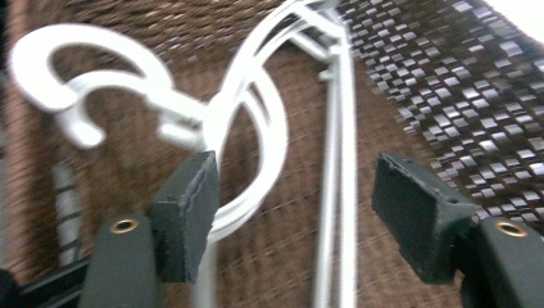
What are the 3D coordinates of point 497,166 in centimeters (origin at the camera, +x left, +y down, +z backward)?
(-16.6, 0.9, -20.2)

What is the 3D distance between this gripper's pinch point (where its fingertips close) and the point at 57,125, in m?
0.12

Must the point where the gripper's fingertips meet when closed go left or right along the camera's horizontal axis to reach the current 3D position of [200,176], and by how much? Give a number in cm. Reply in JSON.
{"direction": "left", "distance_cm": 3.2}

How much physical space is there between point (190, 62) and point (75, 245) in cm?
21.4

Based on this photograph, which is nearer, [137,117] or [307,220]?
[307,220]

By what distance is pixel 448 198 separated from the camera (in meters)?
0.07

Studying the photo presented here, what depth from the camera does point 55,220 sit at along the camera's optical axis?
10.7 cm

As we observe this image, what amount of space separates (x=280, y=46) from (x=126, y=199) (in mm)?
214

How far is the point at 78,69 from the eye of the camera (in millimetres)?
191

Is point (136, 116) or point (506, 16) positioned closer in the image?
point (506, 16)

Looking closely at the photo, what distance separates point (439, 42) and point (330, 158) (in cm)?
12.3

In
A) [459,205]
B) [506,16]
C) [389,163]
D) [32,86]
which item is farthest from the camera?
[506,16]

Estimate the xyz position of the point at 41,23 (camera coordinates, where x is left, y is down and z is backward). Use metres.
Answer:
(0.127, -0.072, -0.153)

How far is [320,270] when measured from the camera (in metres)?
0.20

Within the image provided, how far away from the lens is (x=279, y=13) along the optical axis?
25.8cm

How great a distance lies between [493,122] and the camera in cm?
19.4

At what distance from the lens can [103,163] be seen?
7.29 inches

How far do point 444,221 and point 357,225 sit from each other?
16.1cm

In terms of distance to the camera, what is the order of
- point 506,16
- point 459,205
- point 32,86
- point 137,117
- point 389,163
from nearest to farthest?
point 459,205
point 389,163
point 32,86
point 506,16
point 137,117

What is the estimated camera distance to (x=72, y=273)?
6.1cm

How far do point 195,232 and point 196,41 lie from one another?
0.25 metres

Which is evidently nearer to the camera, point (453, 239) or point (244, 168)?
point (453, 239)

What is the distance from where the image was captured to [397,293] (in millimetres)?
200

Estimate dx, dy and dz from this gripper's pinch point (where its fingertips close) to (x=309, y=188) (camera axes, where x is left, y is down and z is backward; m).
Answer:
(-0.022, 0.022, -0.120)

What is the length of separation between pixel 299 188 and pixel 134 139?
14.7 cm

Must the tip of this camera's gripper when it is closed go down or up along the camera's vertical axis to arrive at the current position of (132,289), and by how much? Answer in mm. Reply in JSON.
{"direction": "down", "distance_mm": 17}

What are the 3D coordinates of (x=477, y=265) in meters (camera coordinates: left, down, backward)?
(-0.045, 0.024, -0.060)
